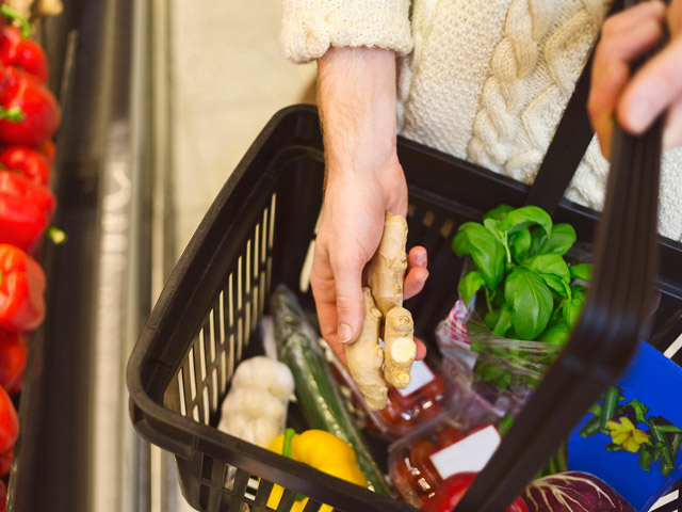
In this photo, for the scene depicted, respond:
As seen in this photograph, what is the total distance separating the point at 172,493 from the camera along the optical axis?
0.76 m

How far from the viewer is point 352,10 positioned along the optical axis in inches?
24.7

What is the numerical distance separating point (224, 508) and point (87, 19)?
0.92 meters

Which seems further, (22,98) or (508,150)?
(22,98)

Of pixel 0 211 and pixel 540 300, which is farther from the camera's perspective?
pixel 0 211

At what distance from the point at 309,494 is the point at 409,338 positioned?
0.18 metres

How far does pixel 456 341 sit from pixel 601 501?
245 millimetres

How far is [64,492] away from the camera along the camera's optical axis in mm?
693

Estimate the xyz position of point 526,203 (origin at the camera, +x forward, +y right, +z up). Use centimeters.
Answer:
(71, 23, 7)

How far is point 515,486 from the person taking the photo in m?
0.35

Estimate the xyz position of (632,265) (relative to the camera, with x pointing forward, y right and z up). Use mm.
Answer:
(268, 136, -4)

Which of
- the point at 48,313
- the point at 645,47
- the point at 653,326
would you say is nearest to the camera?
the point at 645,47

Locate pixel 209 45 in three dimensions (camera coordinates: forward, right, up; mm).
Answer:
(1182, -272, 434)

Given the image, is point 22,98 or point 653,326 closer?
point 653,326

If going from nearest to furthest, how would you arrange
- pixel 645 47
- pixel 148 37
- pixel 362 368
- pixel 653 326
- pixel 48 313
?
pixel 645 47 < pixel 362 368 < pixel 653 326 < pixel 48 313 < pixel 148 37

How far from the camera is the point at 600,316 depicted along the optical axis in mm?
253

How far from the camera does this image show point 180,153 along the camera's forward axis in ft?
3.48

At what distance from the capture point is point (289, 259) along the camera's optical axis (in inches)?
35.6

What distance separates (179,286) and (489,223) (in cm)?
35

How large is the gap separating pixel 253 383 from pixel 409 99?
1.47 ft

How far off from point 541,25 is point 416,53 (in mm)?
152

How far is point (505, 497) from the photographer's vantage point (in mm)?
363

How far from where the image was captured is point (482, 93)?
0.73 m
